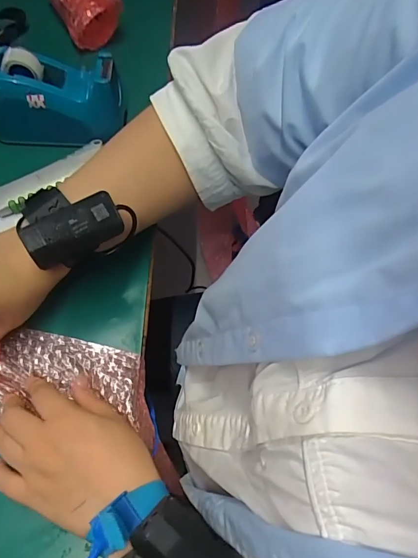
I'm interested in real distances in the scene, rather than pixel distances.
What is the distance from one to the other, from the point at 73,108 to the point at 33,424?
1.025ft

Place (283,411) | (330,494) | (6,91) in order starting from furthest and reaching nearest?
(6,91), (283,411), (330,494)

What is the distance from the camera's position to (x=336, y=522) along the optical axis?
0.153 m

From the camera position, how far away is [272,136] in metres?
0.291

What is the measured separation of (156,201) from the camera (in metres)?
0.330

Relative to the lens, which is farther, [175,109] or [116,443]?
[175,109]

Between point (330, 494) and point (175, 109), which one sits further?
point (175, 109)

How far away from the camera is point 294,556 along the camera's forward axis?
0.527ft

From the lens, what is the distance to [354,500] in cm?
15.0

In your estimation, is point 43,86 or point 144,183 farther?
point 43,86

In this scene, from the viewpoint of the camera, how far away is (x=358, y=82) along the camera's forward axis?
0.776ft

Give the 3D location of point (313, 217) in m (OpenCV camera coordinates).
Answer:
(0.049, -0.028, 0.202)

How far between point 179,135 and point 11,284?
17.1cm

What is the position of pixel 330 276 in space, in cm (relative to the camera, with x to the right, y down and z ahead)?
(5.4, 0.0, 18.8)

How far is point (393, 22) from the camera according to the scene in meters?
0.221

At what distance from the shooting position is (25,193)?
37.2 cm

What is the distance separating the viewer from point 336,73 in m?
0.244

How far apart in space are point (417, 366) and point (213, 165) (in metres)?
0.219

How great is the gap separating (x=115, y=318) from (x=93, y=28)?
36.7 cm

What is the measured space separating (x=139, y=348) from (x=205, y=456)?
0.366 feet

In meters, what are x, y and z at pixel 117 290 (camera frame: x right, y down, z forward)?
(-0.100, 0.015, 0.403)

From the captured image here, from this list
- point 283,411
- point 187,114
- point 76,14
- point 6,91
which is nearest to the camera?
point 283,411

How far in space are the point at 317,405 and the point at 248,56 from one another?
24.2 cm
